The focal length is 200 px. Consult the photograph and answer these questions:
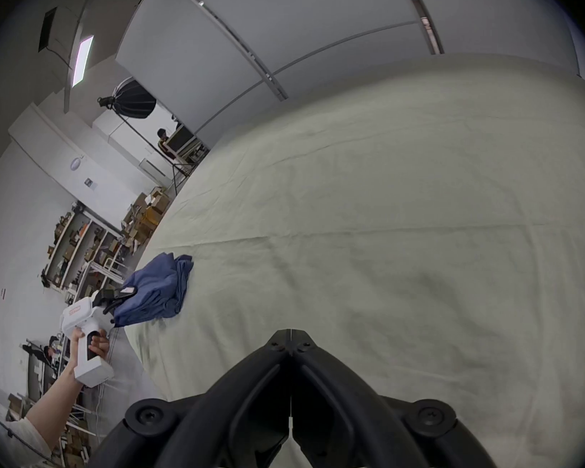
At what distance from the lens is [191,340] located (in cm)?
28.0

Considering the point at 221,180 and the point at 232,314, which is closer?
the point at 232,314

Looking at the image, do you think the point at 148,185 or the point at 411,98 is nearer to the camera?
the point at 411,98

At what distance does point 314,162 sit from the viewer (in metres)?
0.358

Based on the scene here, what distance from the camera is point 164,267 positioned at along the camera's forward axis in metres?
0.378

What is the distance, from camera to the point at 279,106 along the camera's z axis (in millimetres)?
811

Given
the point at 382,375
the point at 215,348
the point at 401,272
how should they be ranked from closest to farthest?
the point at 382,375 → the point at 401,272 → the point at 215,348

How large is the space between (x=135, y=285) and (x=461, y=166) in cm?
62.8

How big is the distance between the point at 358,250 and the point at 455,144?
0.211 meters

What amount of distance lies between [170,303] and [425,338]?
416 mm

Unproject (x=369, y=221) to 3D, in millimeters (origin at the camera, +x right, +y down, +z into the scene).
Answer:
(89, -15, 227)

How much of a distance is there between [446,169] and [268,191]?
0.302 metres

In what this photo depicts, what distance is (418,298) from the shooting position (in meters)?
0.154

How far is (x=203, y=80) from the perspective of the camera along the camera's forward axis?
3.802 feet

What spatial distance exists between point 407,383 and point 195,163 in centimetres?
509.5

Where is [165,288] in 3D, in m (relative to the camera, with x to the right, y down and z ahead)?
(-0.249, 0.103, 0.339)

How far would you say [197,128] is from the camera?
5.234 feet

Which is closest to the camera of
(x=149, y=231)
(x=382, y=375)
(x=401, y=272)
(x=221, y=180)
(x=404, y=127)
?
(x=382, y=375)

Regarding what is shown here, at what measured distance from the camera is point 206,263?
0.373 m

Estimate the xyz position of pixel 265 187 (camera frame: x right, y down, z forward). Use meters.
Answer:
(-0.053, -0.094, 0.401)

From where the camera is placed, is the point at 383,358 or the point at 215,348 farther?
the point at 215,348

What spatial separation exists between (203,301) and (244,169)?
357mm

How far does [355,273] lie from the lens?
20.2 centimetres
